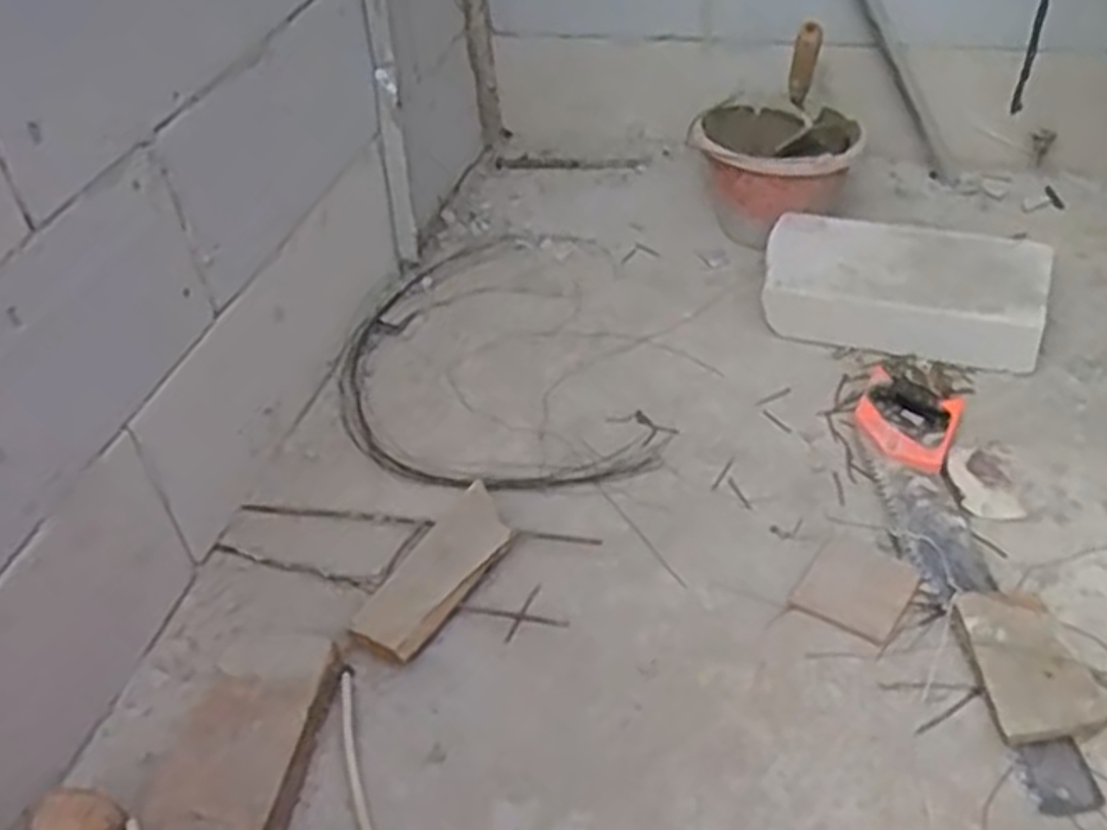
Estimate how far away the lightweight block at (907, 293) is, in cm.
134.8
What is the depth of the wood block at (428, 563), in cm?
105.4
